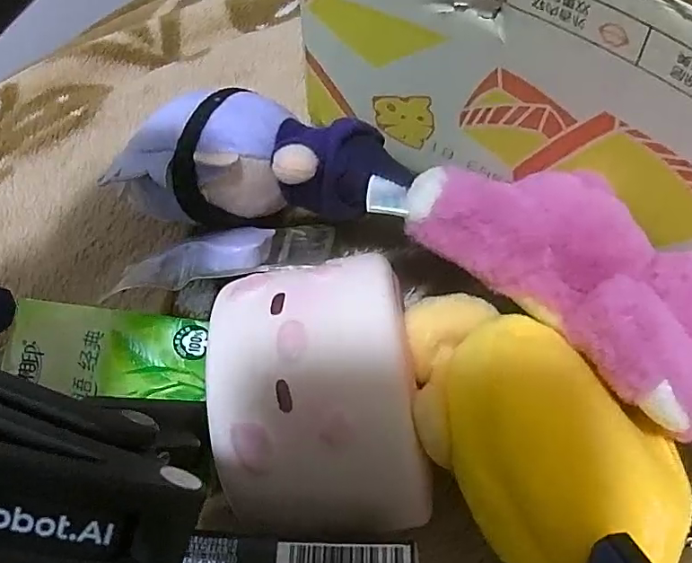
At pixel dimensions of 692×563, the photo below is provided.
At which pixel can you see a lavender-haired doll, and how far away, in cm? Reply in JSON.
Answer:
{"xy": [232, 161], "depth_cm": 16.6}

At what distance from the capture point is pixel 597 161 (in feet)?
0.532

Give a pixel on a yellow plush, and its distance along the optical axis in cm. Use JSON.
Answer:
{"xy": [564, 466], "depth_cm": 11.3}

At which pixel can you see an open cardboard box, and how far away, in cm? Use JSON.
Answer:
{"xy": [626, 44], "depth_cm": 12.7}

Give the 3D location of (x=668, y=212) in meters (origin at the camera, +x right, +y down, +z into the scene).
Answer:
(0.101, -0.026, 0.155)

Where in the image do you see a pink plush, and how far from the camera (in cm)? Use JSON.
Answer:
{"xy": [591, 286], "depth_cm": 13.7}

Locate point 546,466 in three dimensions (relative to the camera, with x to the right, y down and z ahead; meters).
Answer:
(0.045, 0.040, 0.112)

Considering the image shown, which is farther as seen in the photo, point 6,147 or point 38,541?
point 6,147

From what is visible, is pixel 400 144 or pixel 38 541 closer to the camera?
pixel 38 541

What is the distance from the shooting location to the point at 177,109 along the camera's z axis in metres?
0.177

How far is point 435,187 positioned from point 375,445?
0.231 feet

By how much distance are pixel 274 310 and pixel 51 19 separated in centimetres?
111.8

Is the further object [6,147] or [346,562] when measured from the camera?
[6,147]

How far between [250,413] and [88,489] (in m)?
0.061

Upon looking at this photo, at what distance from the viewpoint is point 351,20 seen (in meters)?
0.186

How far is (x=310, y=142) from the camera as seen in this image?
0.165 meters

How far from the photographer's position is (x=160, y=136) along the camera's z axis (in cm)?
17.1

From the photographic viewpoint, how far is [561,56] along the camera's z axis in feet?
0.474

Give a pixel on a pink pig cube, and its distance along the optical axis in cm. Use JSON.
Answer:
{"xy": [321, 403], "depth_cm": 12.7}

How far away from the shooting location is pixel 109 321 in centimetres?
16.2

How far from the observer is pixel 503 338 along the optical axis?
135 mm

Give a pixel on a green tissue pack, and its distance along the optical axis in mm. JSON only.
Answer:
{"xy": [106, 358], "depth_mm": 155}
